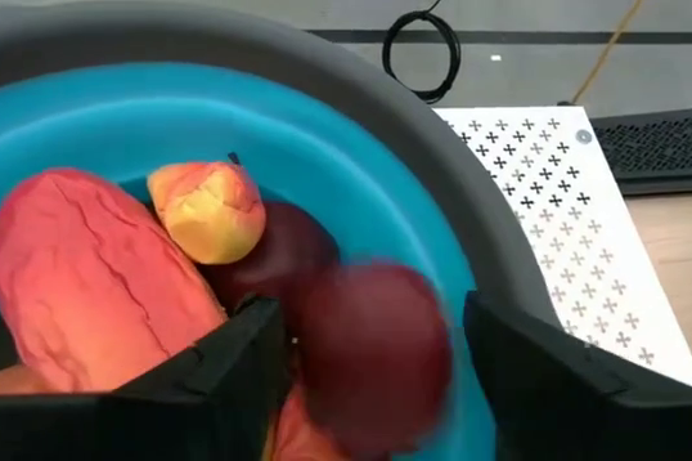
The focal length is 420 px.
- Compute the distance along the gripper's forward axis from the finger tips to the blue bowl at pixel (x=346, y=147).
A: 4.1 cm
B: 6.8 cm
C: 11.4 cm
- A
- distance gripper fingertips→the red ball at pixel (x=374, y=345), in cm?
- 1.2 cm
- How far laterally do the gripper fingers have to travel to be aligned with the blue bowl, in cm?
- 0.6 cm left
